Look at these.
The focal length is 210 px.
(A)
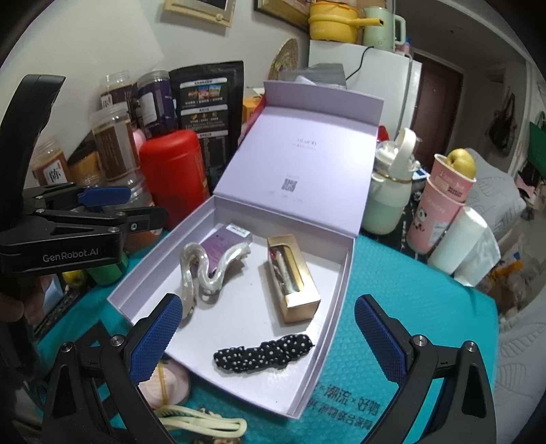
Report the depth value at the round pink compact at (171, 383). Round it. ~14 centimetres
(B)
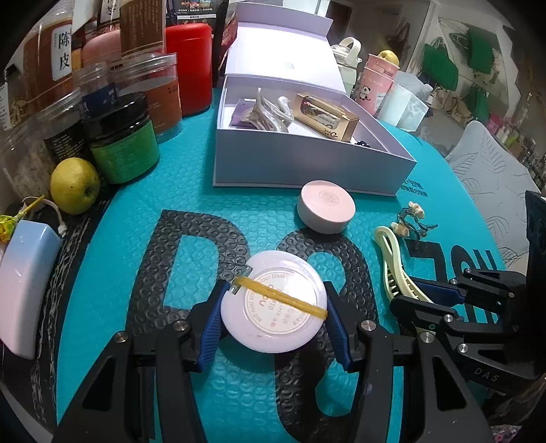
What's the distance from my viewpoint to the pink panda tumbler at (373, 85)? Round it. ~38 centimetres
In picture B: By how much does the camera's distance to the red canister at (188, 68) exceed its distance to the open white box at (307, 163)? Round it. ~3 centimetres
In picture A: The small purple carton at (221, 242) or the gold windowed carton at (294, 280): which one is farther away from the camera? the small purple carton
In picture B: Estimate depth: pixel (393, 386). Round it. ~10 centimetres
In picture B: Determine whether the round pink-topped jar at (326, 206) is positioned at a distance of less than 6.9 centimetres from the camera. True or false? false
